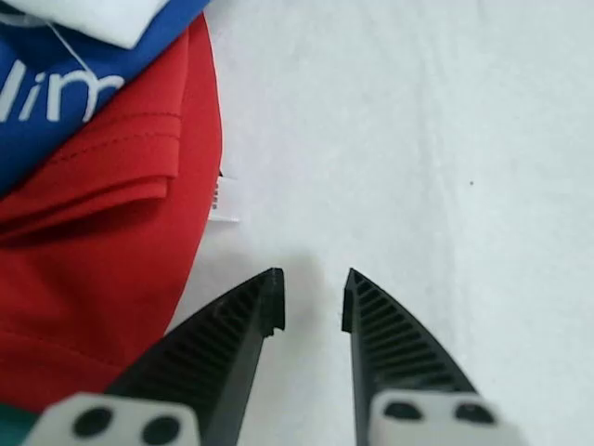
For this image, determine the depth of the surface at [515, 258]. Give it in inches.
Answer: I'd estimate 5.6 inches.
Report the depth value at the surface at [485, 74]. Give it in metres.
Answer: I'd say 0.147 metres.
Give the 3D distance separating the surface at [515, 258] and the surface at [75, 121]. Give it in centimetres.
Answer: About 13.9 centimetres apart.
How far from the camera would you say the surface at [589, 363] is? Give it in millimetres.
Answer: Depth: 141 millimetres.
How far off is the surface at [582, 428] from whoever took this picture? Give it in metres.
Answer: I'd estimate 0.139 metres.
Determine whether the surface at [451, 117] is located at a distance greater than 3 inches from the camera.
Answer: Yes
